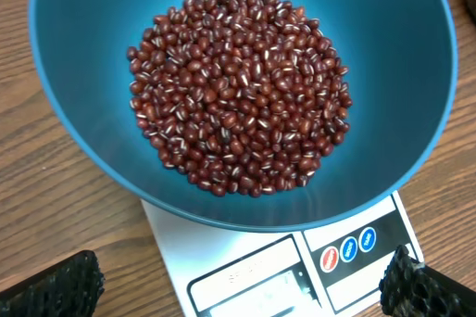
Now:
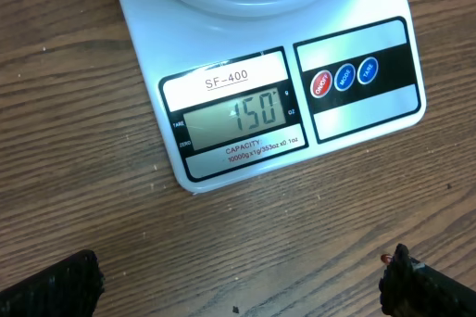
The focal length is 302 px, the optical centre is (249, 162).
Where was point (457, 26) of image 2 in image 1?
[433, 175]
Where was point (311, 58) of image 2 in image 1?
[317, 239]
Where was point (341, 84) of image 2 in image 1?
[346, 256]
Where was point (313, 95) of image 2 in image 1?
[324, 270]
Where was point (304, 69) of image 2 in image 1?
[312, 249]
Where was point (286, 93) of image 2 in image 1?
[300, 274]
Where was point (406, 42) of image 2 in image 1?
[394, 208]
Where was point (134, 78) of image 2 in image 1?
[159, 271]
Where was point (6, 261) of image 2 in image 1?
out of view
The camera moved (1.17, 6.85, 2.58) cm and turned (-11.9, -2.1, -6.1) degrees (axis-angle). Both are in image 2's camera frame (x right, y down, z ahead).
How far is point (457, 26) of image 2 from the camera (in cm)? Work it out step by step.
Match in image 1: (433, 175)
Lens distortion: small
With the camera's turn undone = (433, 175) rotated by (11.9, 2.1, 6.1) degrees = (451, 132)
Disparity in y = 132 - 26 = 106 px
Pixels from centre = 132 - 162 = -30 px
Depth = (focal length * move down - pixels from centre * move ahead) / disparity = (302 * 6.85 - (-30) * 2.58) / 106 = (2068.7 - (-77.4)) / 106 = 2146.1 / 106 = 20.2 cm
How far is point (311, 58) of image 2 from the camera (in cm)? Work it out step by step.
Match in image 1: (317, 239)
Lens distortion: small
With the camera's turn undone = (317, 239) rotated by (11.9, 2.1, 6.1) degrees = (321, 182)
Disparity in y = 182 - 58 = 124 px
Pixels from centre = 182 - 162 = 20 px
Depth = (focal length * move down - pixels from centre * move ahead) / disparity = (302 * 6.85 - 20 * 2.58) / 124 = (2068.7 - 51.6) / 124 = 2017.1 / 124 = 16.3 cm
